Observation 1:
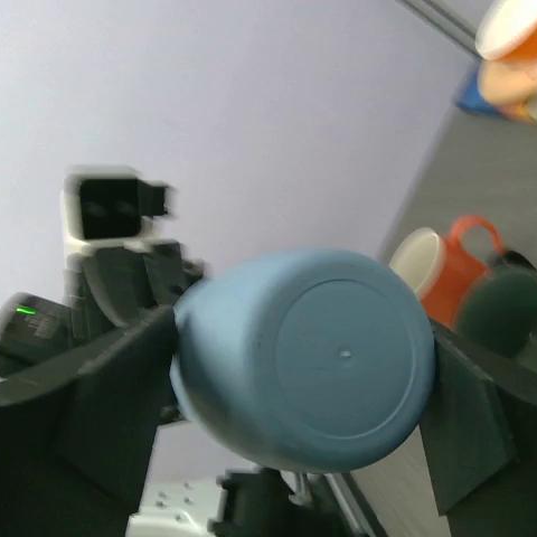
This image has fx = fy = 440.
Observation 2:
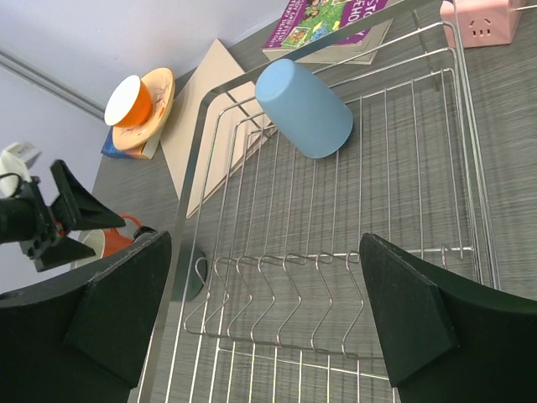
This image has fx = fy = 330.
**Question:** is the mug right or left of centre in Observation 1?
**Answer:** right

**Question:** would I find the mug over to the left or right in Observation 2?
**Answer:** left

